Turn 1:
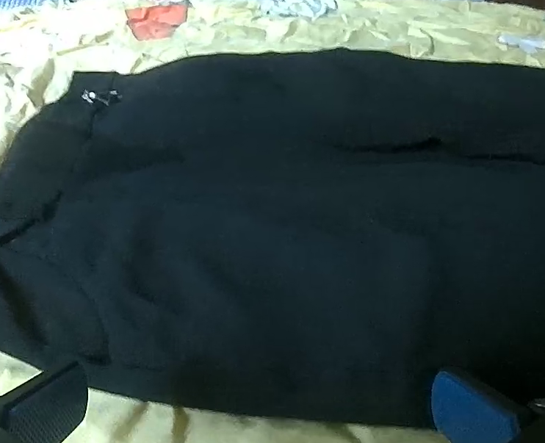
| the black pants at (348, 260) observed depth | 237 millimeters |
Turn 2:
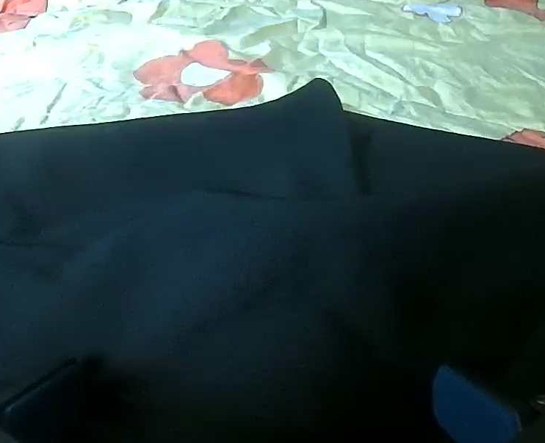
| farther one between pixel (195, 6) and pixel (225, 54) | pixel (195, 6) |
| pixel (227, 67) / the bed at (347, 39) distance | 113 millimeters |
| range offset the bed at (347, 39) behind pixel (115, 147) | 187 millimeters |
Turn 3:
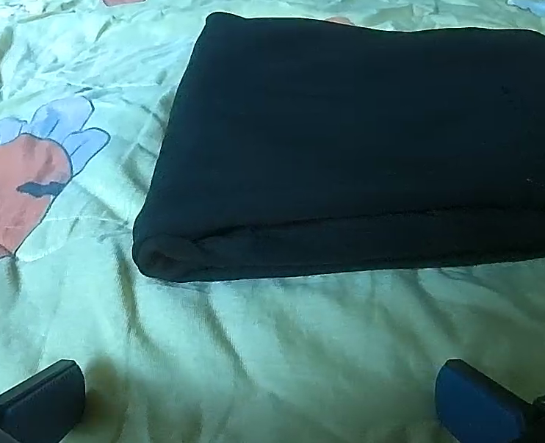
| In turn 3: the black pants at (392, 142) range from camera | 218 millimeters |
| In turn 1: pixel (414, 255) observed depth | 234 millimeters |
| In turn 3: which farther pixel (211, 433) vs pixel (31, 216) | pixel (31, 216) |
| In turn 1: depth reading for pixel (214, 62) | 408 millimeters |
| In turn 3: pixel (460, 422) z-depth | 121 millimeters |
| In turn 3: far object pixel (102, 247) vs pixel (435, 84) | pixel (435, 84) |
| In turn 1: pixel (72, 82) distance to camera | 439 millimeters |
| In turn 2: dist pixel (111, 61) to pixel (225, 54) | 83 millimeters |
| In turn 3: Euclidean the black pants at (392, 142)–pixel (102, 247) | 122 millimeters |
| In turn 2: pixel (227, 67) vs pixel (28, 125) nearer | pixel (28, 125) |
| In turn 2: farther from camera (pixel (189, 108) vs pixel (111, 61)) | pixel (111, 61) |
